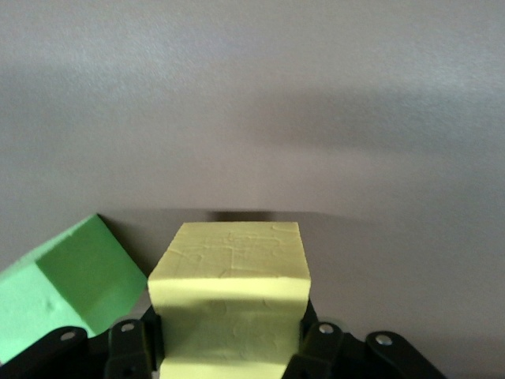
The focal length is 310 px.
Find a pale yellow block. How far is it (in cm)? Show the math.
Position in the image: (230, 282)
Endpoints: (151, 300), (307, 300)
Apparent span = 307 - 151 = 156 px
True span ~ 6.0 cm
Distance = focal length * true span / apparent span = 310 * 6.0 / 156 = 11.9 cm
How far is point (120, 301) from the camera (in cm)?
17.9
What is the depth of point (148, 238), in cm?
20.4
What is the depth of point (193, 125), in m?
0.181
